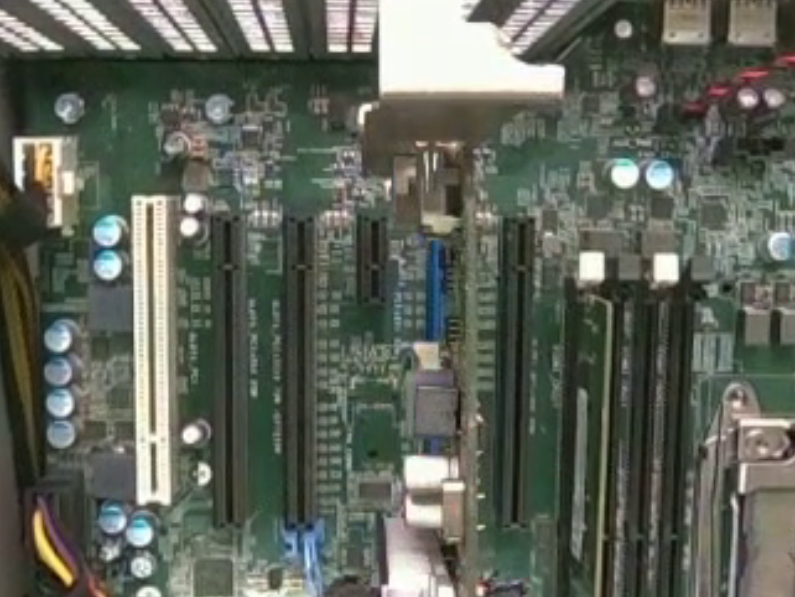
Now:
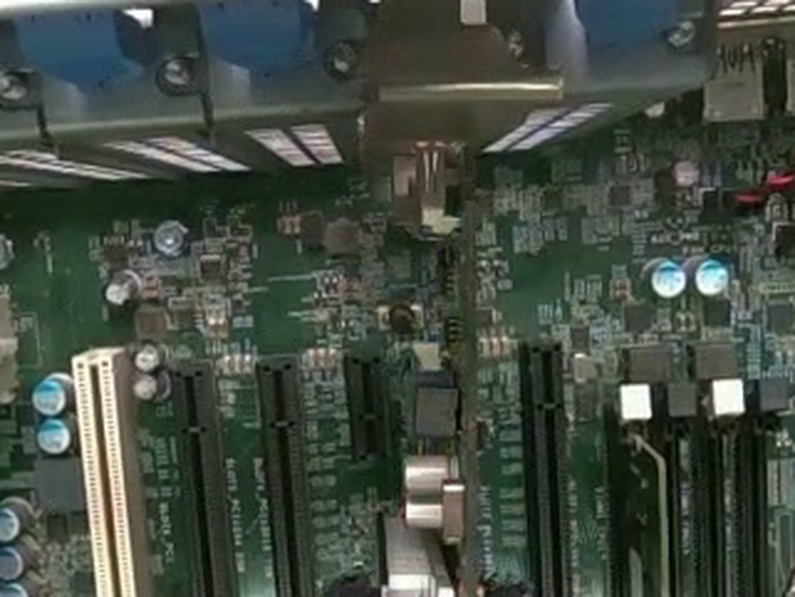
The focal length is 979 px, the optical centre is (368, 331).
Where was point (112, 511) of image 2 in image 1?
[154, 331]
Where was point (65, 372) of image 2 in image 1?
[121, 213]
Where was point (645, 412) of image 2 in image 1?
[599, 275]
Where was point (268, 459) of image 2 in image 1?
[286, 298]
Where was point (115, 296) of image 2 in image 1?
[168, 151]
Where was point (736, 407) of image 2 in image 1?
[672, 276]
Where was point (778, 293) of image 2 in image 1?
[712, 195]
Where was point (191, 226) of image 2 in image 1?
[237, 100]
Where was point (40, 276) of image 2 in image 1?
[105, 132]
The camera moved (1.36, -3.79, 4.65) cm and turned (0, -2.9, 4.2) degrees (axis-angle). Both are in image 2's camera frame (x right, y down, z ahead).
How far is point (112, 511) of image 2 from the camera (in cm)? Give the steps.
Match in image 1: (154, 331)
Lens distortion: small
With the camera's turn undone = (154, 331) rotated by (0, 2.9, -4.2) degrees = (206, 345)
Disparity in y = 345 − 511 = -166 px
Pixels from centre = 345 − 331 = 14 px
Depth = (focal length × move down − pixels from centre × move ahead) ÷ disparity = (979 × (-3.79) − 14 × 4.65) ÷ (-166) = (-3710.41 − 65.1) ÷ (-166) = -3775.51 ÷ (-166) = 22.7 cm
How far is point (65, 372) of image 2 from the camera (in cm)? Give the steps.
Match in image 1: (121, 213)
Lens distortion: small
With the camera's turn undone = (121, 213) rotated by (0, 2.9, -4.2) degrees = (165, 231)
Disparity in y = 231 − 372 = -141 px
Pixels from centre = 231 − 331 = -100 px
Depth = (focal length × move down − pixels from centre × move ahead) ÷ disparity = (979 × (-3.79) − (-100) × 4.65) ÷ (-141) = (-3710.41 − (-465)) ÷ (-141) = -3245.41 ÷ (-141) = 23.0 cm
